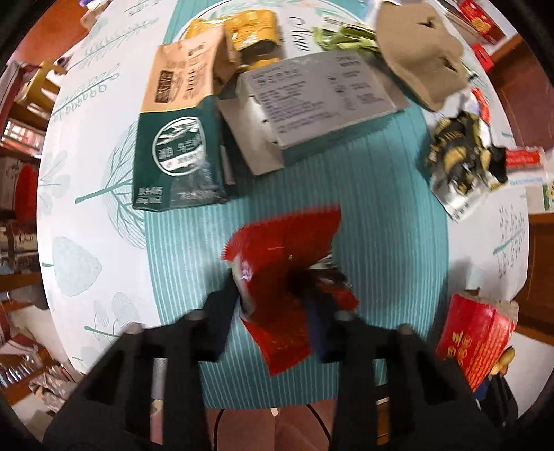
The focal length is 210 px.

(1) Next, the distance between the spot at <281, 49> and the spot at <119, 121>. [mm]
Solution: 155 millimetres
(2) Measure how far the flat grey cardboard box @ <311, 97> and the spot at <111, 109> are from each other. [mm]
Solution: 184 millimetres
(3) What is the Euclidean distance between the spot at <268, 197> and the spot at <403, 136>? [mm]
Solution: 117 millimetres
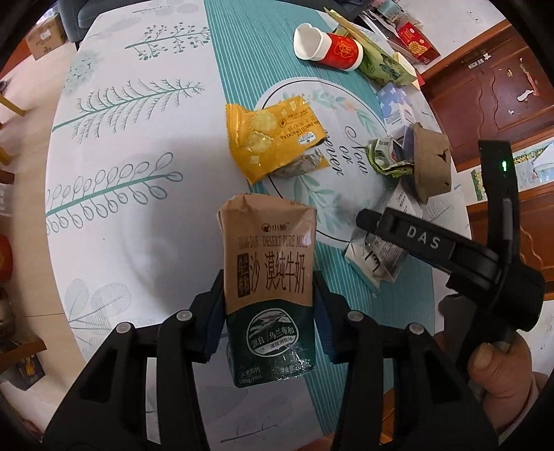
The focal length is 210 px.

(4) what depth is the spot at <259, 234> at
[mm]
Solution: 98 millimetres
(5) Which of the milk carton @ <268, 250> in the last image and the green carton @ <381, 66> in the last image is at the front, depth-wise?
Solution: the milk carton
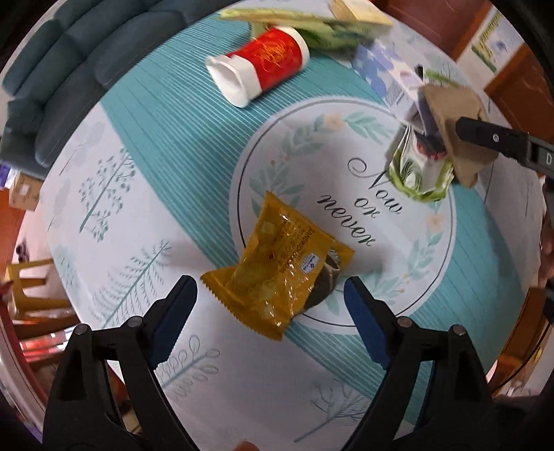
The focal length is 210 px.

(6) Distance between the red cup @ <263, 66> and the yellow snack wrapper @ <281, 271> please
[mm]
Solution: 176 millimetres
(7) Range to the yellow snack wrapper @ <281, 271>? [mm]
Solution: 150 millimetres
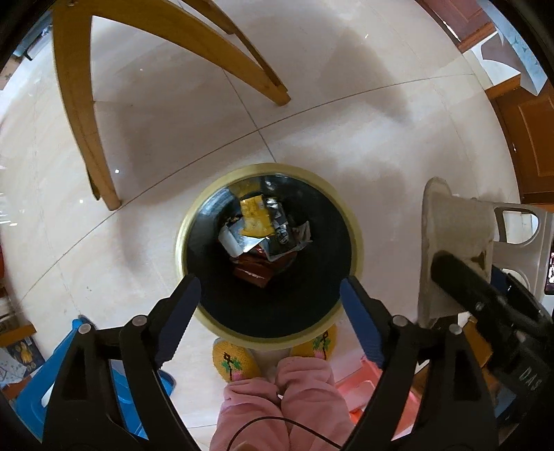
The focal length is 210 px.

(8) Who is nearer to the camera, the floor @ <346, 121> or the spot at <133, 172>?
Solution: the spot at <133, 172>
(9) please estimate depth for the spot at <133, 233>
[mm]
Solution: 509 millimetres
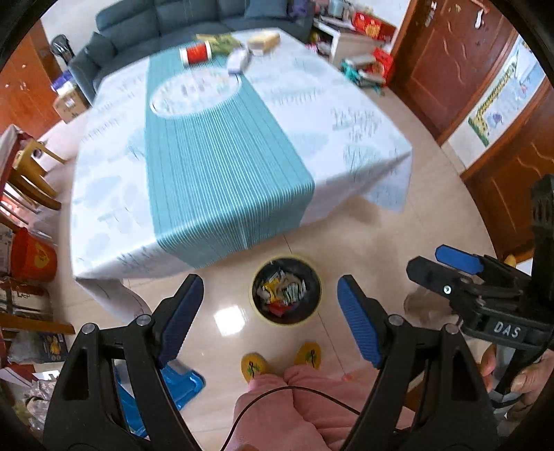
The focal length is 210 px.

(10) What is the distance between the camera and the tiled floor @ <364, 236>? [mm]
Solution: 1109 millimetres
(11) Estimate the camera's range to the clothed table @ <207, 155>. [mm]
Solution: 339 millimetres
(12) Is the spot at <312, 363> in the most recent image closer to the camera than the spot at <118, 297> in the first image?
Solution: nope
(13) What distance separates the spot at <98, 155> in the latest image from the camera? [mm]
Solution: 337 millimetres
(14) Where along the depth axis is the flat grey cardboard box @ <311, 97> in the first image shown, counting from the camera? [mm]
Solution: 115 millimetres
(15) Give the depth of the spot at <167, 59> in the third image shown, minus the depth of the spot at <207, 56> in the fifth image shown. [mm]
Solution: -225 millimetres
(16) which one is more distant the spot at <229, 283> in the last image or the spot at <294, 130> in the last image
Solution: the spot at <229, 283> in the last image
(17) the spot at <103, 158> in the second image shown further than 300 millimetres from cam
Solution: nope
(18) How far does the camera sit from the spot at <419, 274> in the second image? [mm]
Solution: 238 millimetres
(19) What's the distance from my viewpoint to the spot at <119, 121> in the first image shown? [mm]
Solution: 140 millimetres
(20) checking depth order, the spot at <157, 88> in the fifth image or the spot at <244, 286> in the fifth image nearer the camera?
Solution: the spot at <157, 88> in the fifth image
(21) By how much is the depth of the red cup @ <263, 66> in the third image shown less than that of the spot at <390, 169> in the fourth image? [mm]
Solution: 459 millimetres
